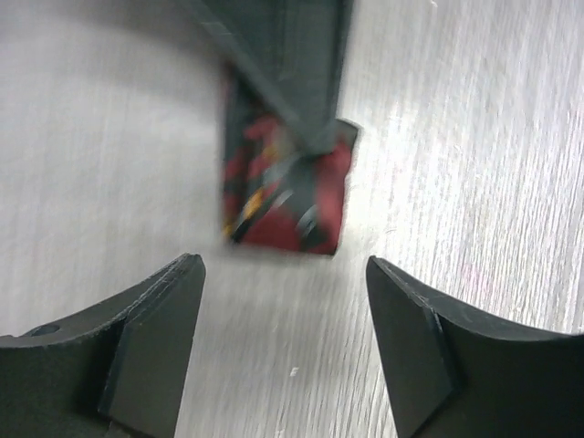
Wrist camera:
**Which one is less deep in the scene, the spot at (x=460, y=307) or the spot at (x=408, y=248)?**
The spot at (x=460, y=307) is closer.

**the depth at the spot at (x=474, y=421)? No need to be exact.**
Its depth is about 7 cm.

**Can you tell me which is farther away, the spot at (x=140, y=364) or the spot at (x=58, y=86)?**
Farther: the spot at (x=58, y=86)

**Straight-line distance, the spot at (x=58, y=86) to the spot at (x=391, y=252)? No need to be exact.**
Around 19 cm.

